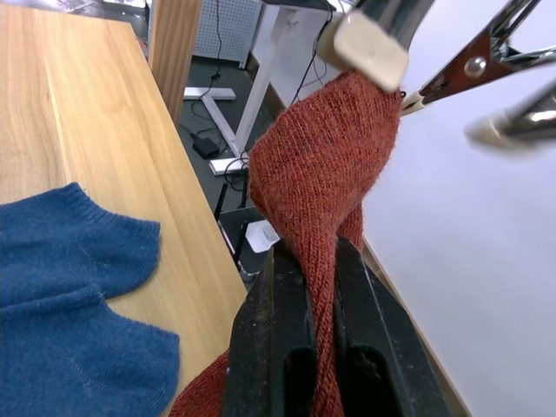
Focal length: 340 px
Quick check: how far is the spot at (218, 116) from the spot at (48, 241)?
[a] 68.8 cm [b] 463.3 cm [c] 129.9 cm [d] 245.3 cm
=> c
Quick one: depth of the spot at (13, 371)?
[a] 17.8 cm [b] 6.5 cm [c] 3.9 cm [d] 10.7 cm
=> a
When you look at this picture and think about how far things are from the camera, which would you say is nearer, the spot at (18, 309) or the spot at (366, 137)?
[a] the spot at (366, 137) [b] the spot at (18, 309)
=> a
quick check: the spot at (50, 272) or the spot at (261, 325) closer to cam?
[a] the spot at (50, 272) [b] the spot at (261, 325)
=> b
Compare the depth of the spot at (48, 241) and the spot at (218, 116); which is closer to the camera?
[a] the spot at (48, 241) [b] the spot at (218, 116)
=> a
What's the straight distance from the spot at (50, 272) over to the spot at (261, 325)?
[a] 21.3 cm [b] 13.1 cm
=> a
